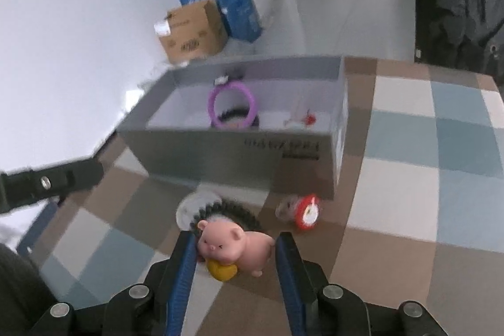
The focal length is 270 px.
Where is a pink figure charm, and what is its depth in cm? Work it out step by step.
Location: (225, 243)
Edges: (230, 265), (237, 224)
Size in the image = sqrt((237 - 230)^2 + (265 - 224)^2) = 42 px
Actual size ≈ 1.8 cm
Depth = focal length * actual size / size in the image = 270 * 1.8 / 42 = 11.6 cm
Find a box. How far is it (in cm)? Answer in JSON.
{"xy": [167, 132], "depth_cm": 19.3}
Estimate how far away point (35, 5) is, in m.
0.63
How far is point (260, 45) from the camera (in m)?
1.33
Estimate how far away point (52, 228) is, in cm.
25.4
